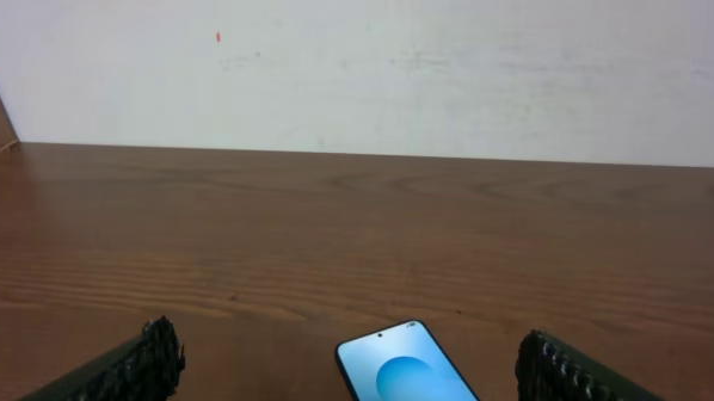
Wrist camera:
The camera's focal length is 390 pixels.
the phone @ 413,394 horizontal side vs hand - Right.
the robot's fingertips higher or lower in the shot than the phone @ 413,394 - Higher.
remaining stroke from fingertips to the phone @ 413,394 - 10.7 cm.
